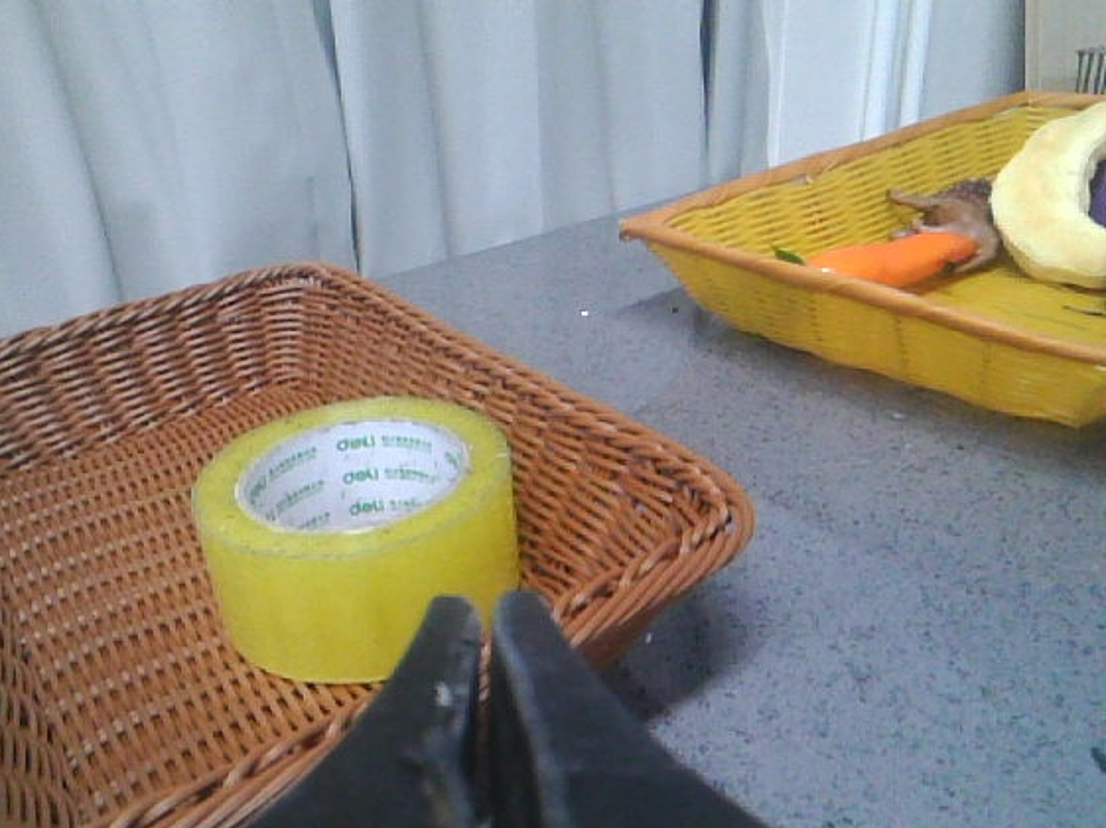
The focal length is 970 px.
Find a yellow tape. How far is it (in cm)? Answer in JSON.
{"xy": [393, 474], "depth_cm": 36.6}
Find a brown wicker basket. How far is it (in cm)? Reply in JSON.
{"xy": [73, 730], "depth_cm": 30.9}
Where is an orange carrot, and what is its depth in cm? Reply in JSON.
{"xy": [905, 261], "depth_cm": 54.0}
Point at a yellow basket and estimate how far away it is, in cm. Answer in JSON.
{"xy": [1012, 344], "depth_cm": 38.7}
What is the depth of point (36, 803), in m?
0.263
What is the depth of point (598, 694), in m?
0.086
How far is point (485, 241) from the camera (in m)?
0.758
